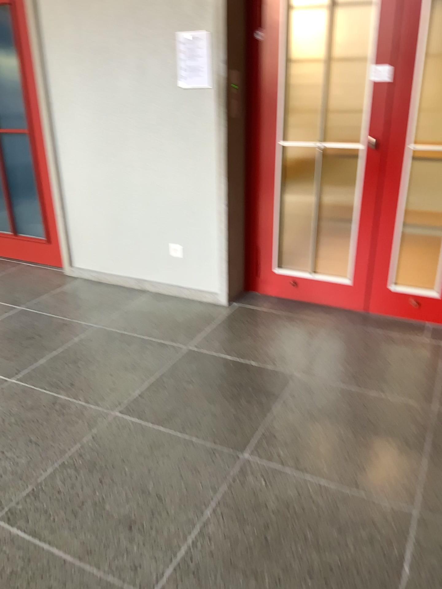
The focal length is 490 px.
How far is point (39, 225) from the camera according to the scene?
4223 mm

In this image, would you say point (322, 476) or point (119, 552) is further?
point (322, 476)

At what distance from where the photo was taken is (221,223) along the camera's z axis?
3.27m

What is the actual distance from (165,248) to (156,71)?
3.84 feet

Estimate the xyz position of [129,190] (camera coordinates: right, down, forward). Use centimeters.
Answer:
(-67, -73, 353)

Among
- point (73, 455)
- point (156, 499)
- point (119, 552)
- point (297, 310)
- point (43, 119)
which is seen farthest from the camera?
point (43, 119)

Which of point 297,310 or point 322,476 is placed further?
point 297,310

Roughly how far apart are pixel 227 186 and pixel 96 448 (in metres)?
1.83

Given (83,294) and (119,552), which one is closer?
(119,552)

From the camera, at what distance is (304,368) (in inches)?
106

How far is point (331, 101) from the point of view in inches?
116

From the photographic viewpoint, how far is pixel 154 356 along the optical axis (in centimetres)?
283

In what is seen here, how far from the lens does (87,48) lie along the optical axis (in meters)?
3.27

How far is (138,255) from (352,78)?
1.89m

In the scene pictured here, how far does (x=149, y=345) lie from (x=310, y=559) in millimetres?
1623

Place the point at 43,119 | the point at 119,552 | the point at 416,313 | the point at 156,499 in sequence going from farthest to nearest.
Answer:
1. the point at 43,119
2. the point at 416,313
3. the point at 156,499
4. the point at 119,552

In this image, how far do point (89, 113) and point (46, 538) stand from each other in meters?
2.76

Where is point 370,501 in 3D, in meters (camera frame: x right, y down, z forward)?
(0.55, 0.78, 1.83)

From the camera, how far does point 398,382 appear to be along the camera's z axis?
2555 millimetres

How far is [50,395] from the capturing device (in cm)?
248

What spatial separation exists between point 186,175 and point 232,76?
68 centimetres

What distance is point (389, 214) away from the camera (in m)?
2.99

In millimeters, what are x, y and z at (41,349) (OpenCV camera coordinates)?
(-1069, 337, 2912)
